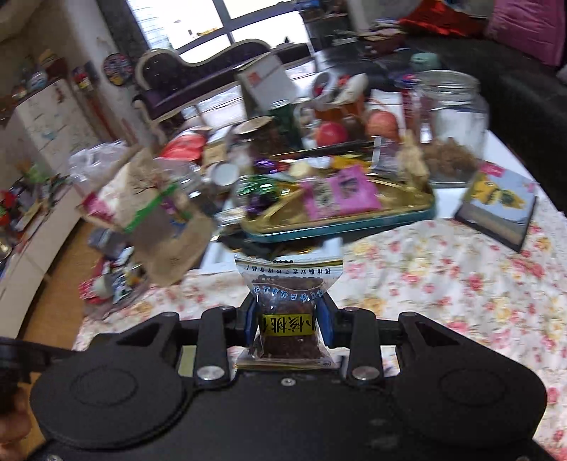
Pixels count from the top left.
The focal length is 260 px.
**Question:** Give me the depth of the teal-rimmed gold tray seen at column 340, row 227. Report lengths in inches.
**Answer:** 14.7 in

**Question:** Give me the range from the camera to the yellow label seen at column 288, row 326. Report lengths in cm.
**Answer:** 11.7 cm

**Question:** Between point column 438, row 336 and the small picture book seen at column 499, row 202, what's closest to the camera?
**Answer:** point column 438, row 336

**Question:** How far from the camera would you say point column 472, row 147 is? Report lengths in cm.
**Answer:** 35.1 cm

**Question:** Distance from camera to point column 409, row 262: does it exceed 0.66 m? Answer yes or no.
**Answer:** no

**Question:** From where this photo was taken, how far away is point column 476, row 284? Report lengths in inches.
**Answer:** 10.9 in

